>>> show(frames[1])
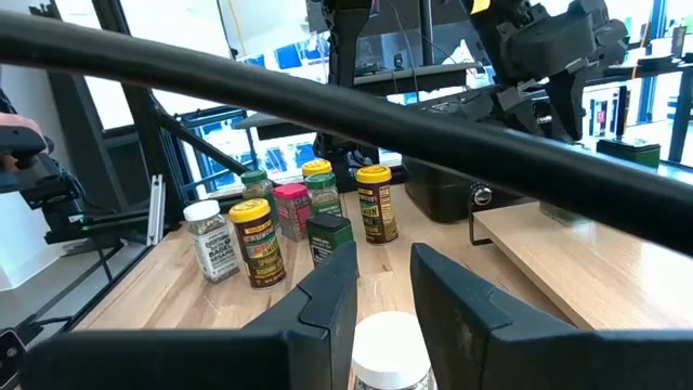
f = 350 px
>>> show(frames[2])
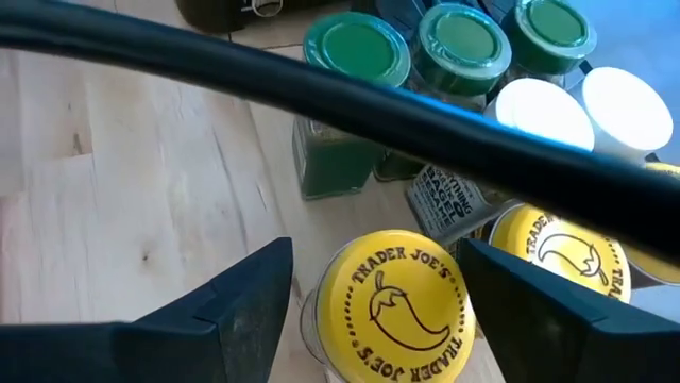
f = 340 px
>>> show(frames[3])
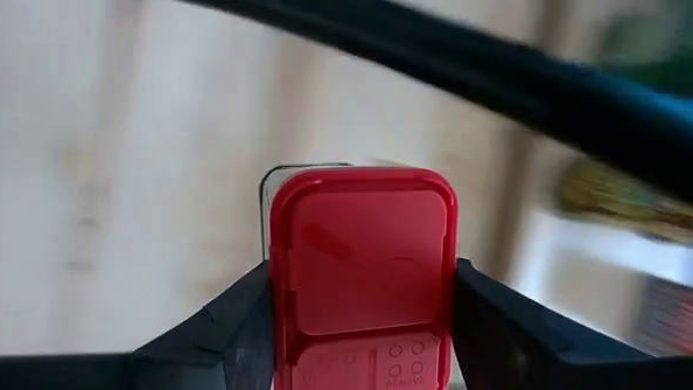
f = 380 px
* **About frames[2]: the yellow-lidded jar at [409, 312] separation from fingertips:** 0.021 m
